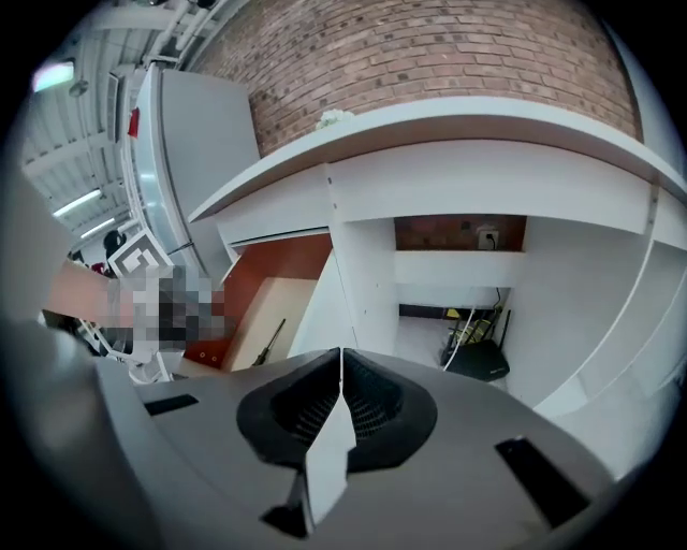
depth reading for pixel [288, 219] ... 228 millimetres
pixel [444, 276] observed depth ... 567 millimetres
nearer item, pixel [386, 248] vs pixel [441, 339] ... pixel [386, 248]
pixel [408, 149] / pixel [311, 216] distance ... 140 millimetres
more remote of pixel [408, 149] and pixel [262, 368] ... pixel [408, 149]
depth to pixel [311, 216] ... 210 millimetres
